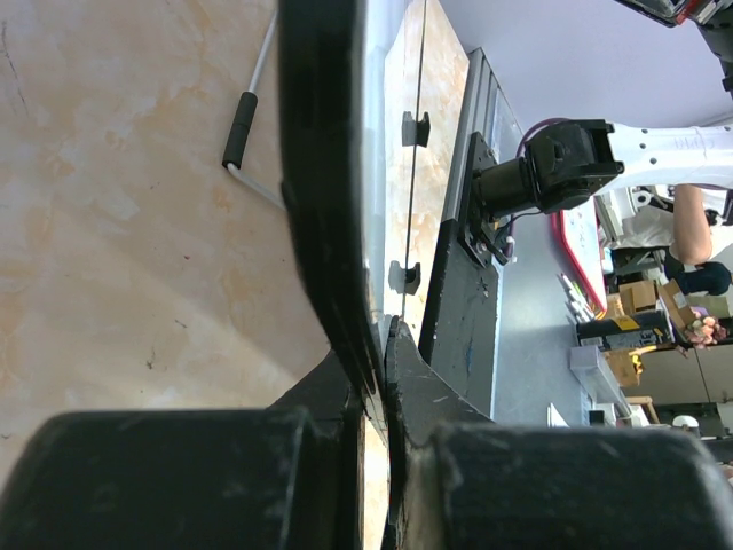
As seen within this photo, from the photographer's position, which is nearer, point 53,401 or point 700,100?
point 53,401

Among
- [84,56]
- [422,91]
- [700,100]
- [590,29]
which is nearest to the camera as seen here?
[84,56]

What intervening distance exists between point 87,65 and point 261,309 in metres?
0.139

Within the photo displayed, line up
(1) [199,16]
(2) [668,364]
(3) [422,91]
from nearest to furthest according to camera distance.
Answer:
(1) [199,16], (3) [422,91], (2) [668,364]

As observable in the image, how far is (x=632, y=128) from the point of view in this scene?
46.9 cm

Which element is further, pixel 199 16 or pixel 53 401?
pixel 199 16

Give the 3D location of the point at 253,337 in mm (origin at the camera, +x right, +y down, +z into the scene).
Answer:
(-64, 33, 240)

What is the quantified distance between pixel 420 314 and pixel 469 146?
10.58 inches

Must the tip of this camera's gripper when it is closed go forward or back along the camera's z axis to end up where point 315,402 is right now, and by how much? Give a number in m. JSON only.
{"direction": "back", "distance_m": 0.067}

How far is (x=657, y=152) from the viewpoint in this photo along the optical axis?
1.529ft

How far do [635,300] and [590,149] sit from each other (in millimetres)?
2627

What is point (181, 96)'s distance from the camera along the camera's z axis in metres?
0.232

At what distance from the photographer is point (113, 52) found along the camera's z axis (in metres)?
0.207

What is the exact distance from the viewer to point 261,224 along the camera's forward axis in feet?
0.854

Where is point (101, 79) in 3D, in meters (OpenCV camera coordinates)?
(-0.122, -0.088, 0.199)

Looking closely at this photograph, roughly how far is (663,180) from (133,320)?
1.738 feet

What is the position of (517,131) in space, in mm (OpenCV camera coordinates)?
(260, -260, 800)

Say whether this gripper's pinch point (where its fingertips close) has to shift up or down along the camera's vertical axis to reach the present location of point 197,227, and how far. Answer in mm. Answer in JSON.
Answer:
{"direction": "up", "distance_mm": 43}

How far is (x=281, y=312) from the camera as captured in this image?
26.0 cm

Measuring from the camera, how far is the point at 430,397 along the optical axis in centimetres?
8.4

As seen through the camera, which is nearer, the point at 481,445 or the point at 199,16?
the point at 481,445

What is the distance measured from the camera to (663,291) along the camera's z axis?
2.678 meters

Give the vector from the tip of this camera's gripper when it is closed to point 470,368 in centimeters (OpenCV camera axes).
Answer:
(9.5, 7.2, 29.2)

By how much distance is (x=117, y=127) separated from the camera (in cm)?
20.1

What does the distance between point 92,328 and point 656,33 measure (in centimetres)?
80.6

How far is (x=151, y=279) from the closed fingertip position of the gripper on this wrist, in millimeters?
114
